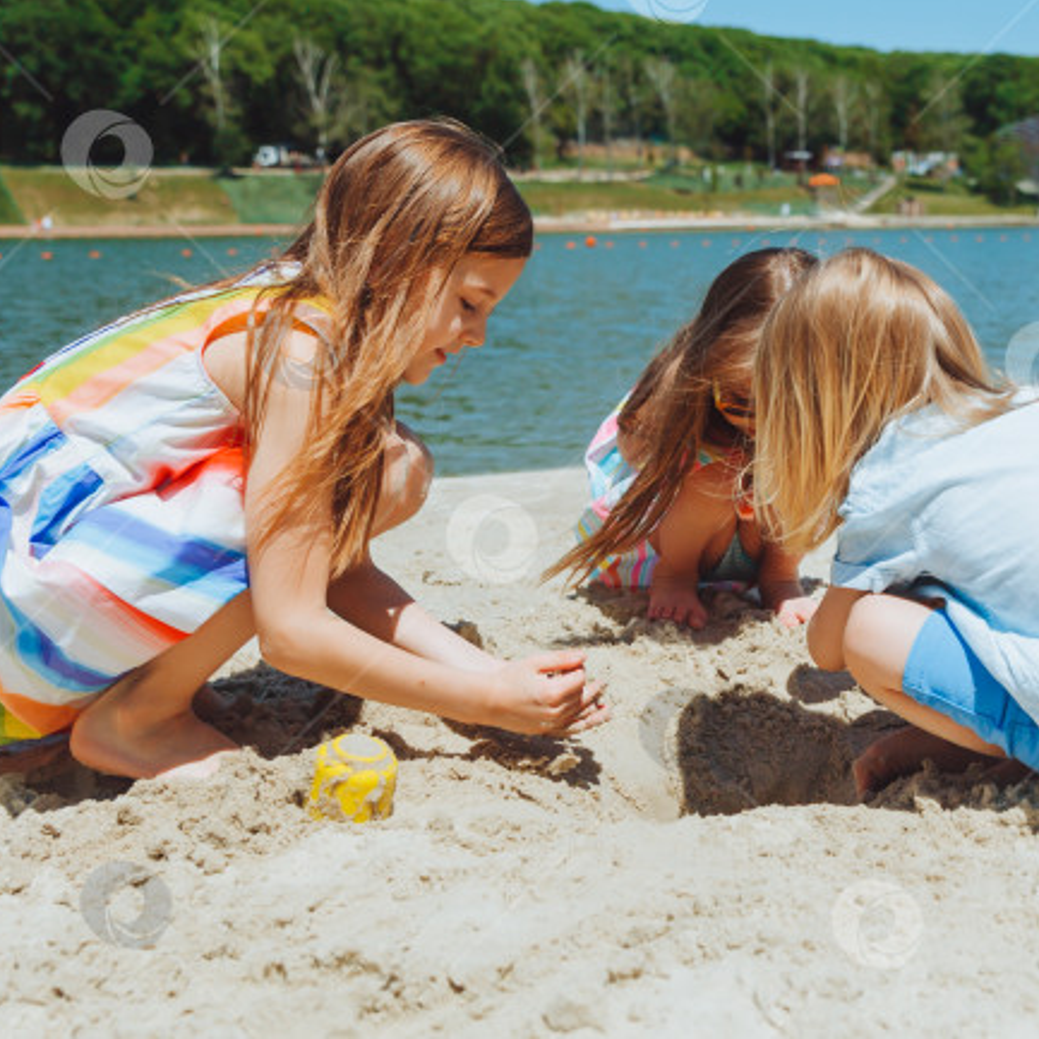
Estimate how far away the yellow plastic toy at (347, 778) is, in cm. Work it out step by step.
Opposite edges: (311, 777), (397, 777)
Actual size: about 14.3 cm
Size in the image = 397 - 311 = 86 px
Focal length: about 1260 px
Depth = focal length * actual size / size in the image = 1260 * 14.3 / 86 = 209.5 cm
